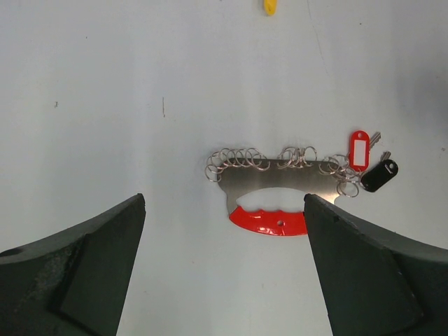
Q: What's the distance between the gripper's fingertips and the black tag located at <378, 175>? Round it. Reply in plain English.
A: I'd put it at 24 centimeters.
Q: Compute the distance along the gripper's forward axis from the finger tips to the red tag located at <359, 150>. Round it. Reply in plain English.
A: I'd say 14 centimeters.
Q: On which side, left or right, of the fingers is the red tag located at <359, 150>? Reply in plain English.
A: right
